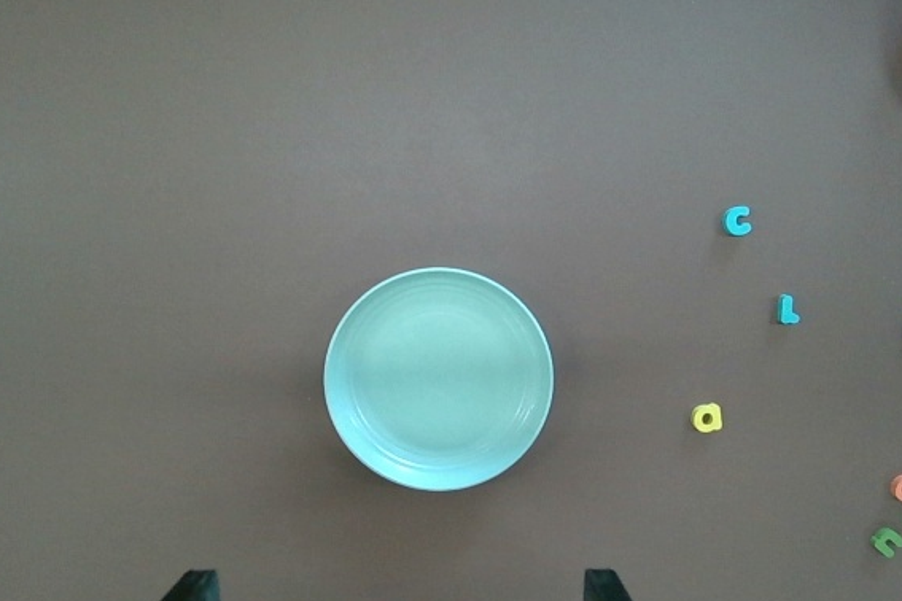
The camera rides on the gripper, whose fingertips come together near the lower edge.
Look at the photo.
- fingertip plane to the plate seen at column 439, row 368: 15.3 inches
